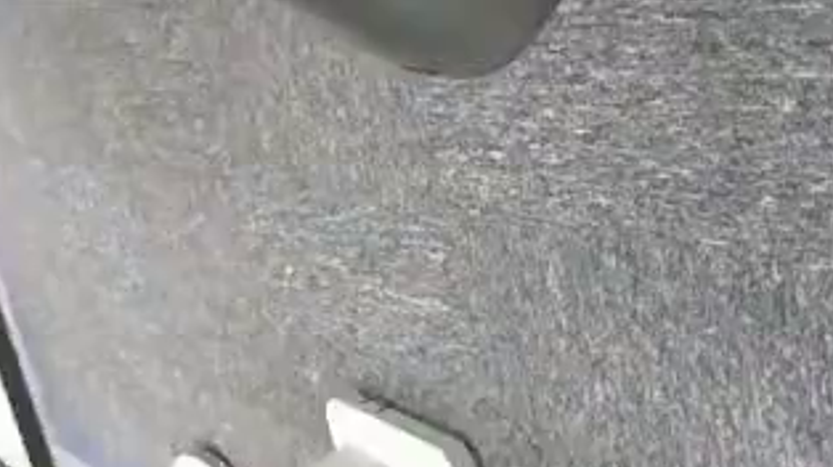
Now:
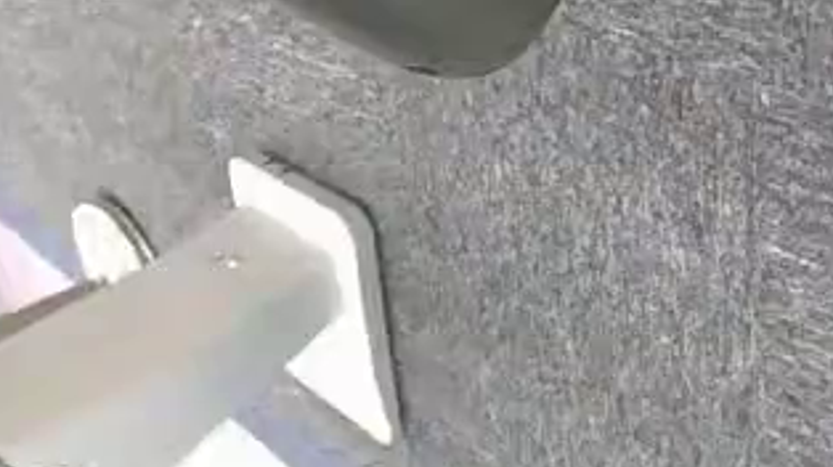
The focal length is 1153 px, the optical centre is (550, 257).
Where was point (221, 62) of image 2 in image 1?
[313, 305]
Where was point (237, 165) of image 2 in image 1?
[334, 406]
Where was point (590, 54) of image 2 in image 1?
[684, 267]
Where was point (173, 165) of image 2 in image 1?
[271, 411]
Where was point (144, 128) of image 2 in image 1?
[241, 377]
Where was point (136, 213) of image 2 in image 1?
[236, 462]
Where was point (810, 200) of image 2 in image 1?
out of view
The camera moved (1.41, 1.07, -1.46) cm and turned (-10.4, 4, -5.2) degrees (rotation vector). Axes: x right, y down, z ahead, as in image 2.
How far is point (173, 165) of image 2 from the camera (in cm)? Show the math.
Match in image 1: (271, 411)
Lens distortion: small
Corrected for the turn = (271, 411) rotated by (10.4, -4, 5.2) degrees = (182, 172)
Disparity in x = 182 - 173 = 9 px, too small to triangulate
Estimated depth ~ 130.1 cm
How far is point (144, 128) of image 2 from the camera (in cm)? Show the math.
Match in image 1: (241, 377)
Lens distortion: small
Corrected for the turn = (241, 377) rotated by (10.4, -4, 5.2) degrees = (153, 135)
Disparity in x = 153 - 144 = 9 px, too small to triangulate
Estimated depth ~ 132.3 cm
